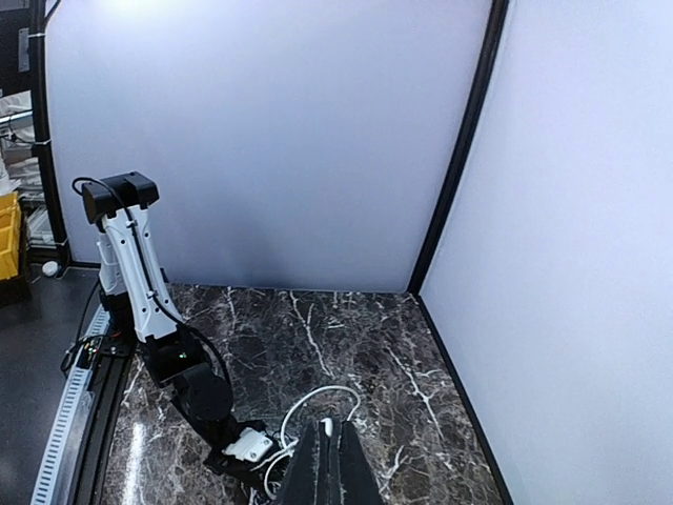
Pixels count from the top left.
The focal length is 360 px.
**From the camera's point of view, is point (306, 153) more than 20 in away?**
Yes

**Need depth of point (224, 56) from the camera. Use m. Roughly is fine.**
Approximately 0.65 m

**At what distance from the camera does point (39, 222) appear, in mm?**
Approximately 952 mm

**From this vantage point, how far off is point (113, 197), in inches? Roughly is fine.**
Approximately 16 in

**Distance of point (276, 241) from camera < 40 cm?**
No

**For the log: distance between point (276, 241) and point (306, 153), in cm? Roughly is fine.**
Approximately 24 cm

